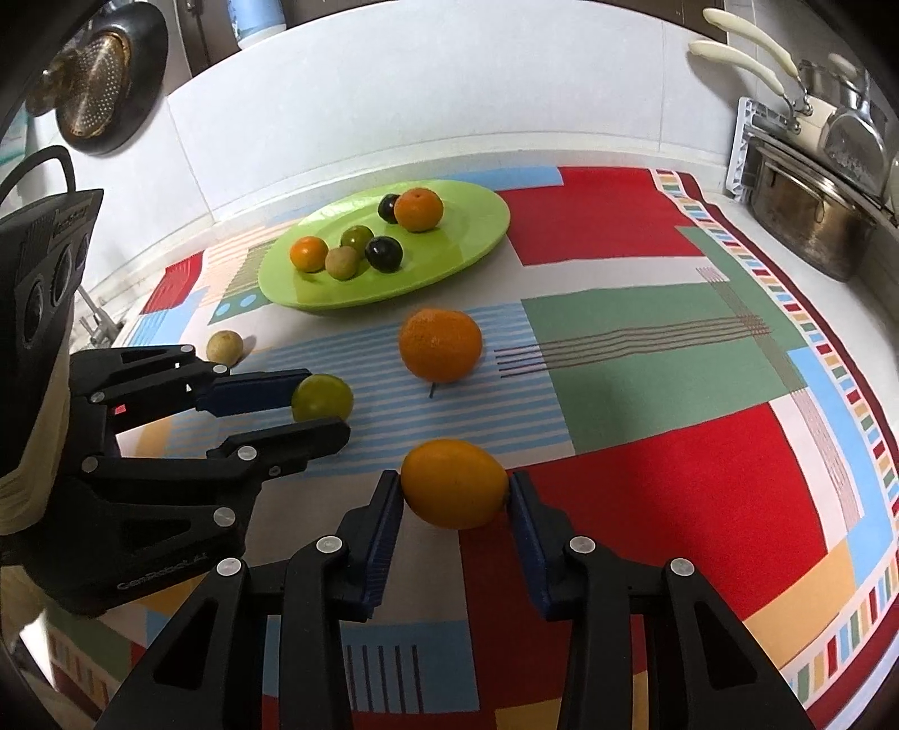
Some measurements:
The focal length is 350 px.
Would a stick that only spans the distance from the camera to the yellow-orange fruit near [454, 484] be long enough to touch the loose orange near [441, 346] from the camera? No.
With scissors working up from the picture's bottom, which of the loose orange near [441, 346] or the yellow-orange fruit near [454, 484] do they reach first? The yellow-orange fruit.
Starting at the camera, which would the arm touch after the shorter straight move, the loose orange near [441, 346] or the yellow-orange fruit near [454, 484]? The yellow-orange fruit.
